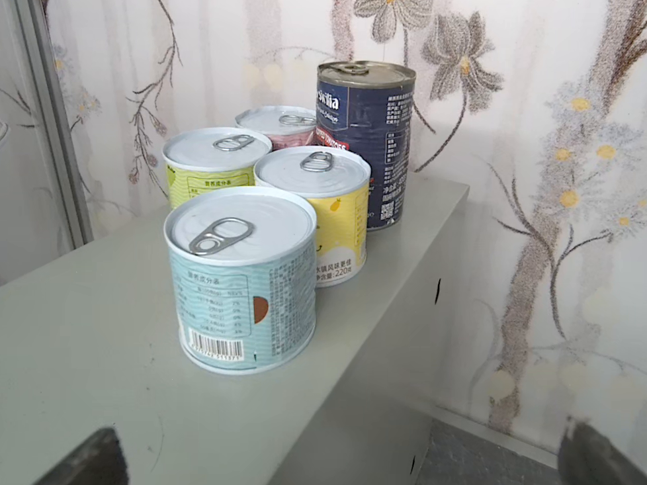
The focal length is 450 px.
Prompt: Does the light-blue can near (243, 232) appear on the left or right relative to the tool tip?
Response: Left

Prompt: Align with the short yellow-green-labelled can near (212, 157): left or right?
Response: Left

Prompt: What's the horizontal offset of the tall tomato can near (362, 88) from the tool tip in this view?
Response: Right: 0.017 m

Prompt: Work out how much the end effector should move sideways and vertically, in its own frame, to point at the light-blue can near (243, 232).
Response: Left: 0.046 m, down: 0.026 m

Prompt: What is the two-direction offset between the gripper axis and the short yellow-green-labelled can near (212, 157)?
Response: Left: 0.084 m, down: 0.026 m

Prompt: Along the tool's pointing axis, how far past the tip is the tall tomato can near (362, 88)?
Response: 0.237 m

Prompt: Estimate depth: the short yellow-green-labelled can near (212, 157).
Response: 0.304 m

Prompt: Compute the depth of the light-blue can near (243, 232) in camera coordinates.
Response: 0.220 m

